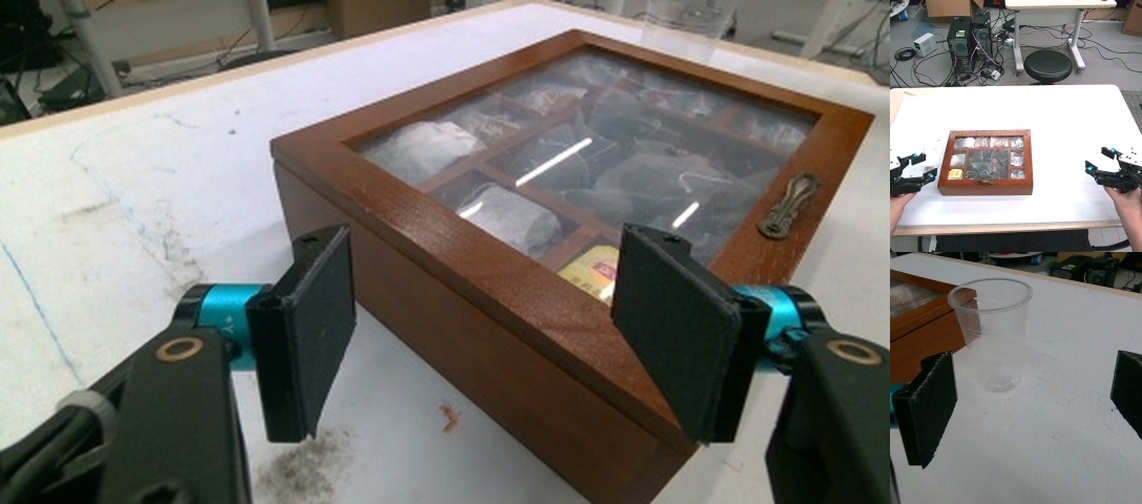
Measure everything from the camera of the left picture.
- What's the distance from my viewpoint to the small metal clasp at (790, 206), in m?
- 0.178 m.
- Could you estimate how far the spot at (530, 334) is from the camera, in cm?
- 13.5 cm.
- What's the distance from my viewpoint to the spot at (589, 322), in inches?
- 5.3 in.
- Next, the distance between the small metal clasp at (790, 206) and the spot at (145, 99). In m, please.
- 0.462 m.
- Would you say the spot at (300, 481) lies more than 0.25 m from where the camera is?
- No.
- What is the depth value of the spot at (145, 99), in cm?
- 39.0 cm.
